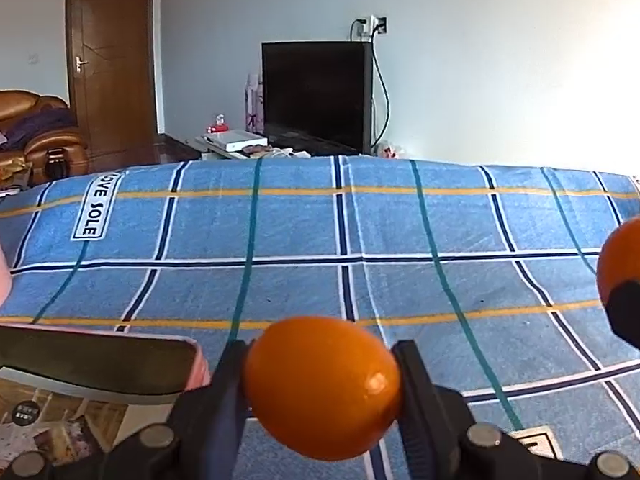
### What's the orange fruit located at column 322, row 383's width? (Unit: centimetres) Just the number.
3.8

